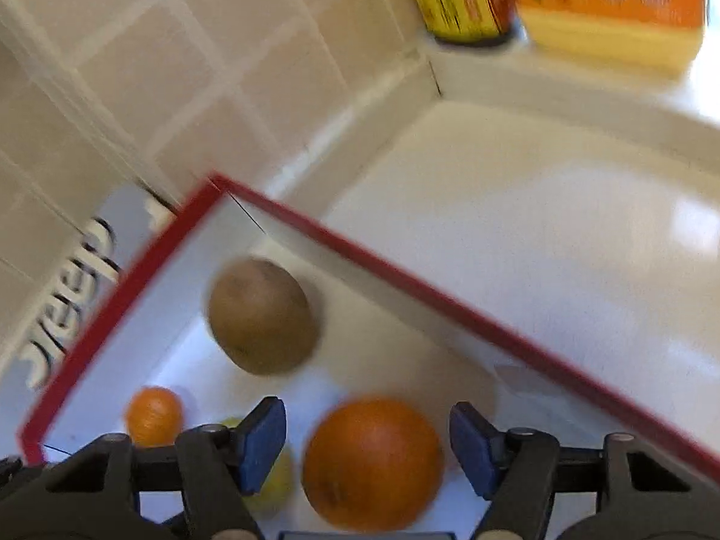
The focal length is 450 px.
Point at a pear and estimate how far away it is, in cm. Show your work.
Position in the image: (261, 322)
Opposite edges: (225, 354), (298, 281)
Size in the image = √((298 - 225)² + (354 - 281)²) = 103 px
Real size ≈ 5.0 cm
Depth = focal length · real size / size in the image = 450 · 5.0 / 103 = 21.8 cm
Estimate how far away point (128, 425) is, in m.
0.23
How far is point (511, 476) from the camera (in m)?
0.07
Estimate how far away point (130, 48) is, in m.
0.20
